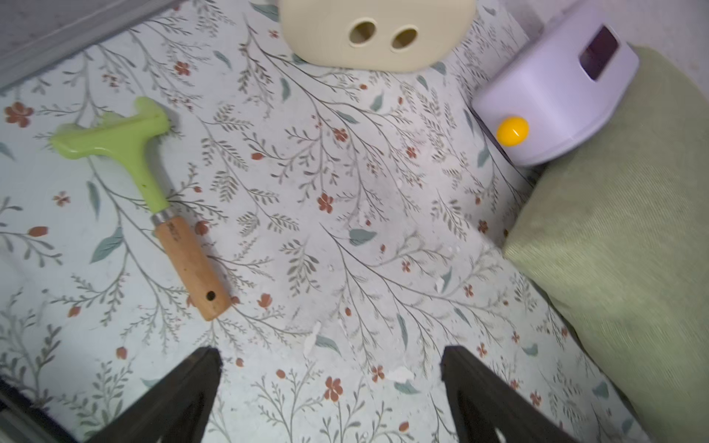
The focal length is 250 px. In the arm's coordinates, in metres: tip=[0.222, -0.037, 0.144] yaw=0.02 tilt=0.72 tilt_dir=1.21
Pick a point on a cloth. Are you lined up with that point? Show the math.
Cloth: pixel (338, 182)
Going straight down, the gripper lands at: (290, 309)
Gap right in the image ≈ 0.045 m
Gap up in the image ≈ 0.116 m
Image right, in the arm's axes = (cos(yaw), sin(yaw)) = (cos(0.02), sin(0.02)) = (1.000, 0.020)
Image up, in the arm's axes = (-sin(yaw), cos(yaw)) = (-0.020, 1.000)
Move = gap right · image right + gap up · image up = 0.045 · (1.000, 0.020) + 0.116 · (-0.020, 1.000) = (0.043, 0.117) m
Goal = tip + move = (0.222, -0.037) + (0.043, 0.117) = (0.265, 0.080) m
Length of the move = √(0.043² + 0.117²) = 0.125 m
Lined up (within 0.02 m)? 0.125 ≥ 0.02, so no
